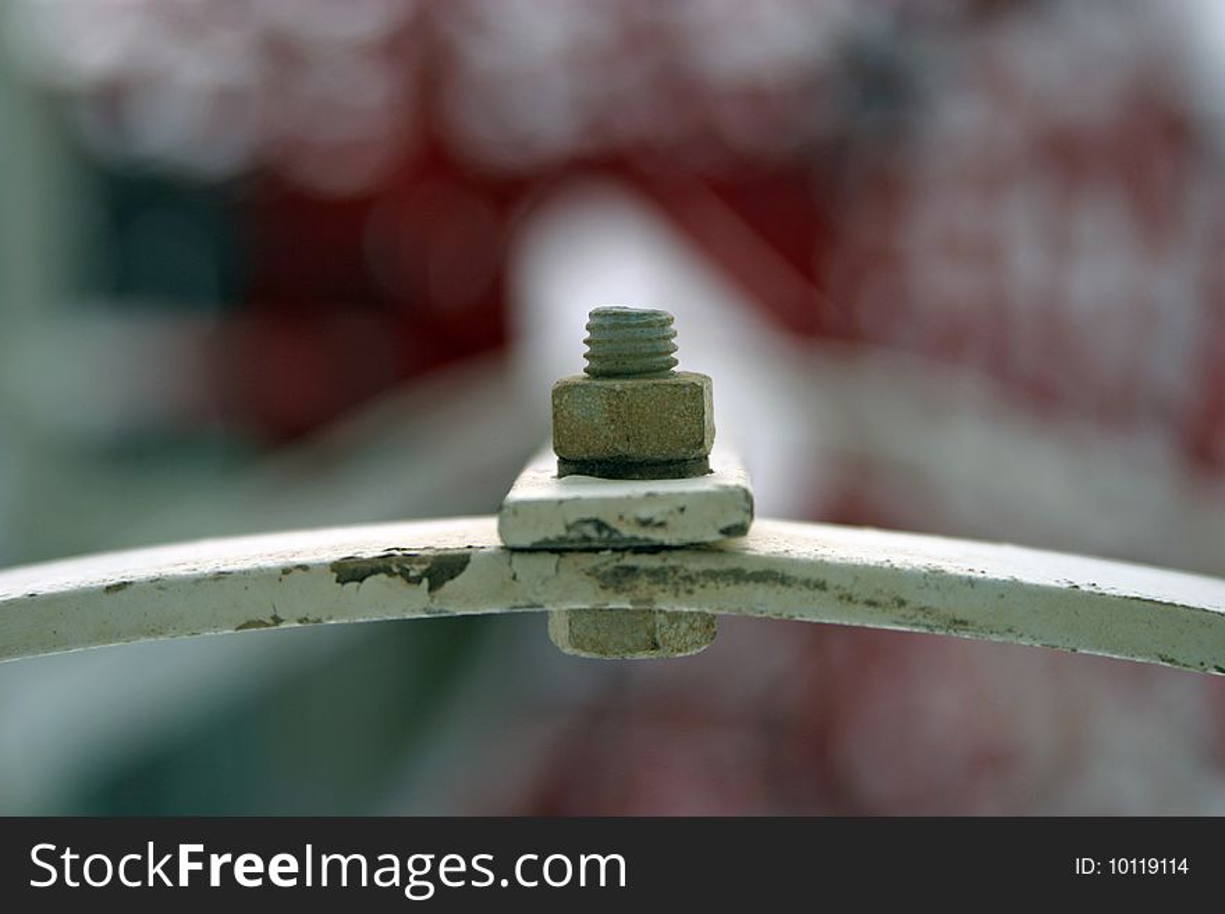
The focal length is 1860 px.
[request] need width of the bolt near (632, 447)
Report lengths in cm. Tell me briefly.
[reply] 1.5 centimetres, roughly.
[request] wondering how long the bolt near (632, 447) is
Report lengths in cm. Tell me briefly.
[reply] I'd guess 3.4 centimetres.
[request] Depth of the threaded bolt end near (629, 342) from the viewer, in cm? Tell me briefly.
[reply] Approximately 18.9 centimetres.
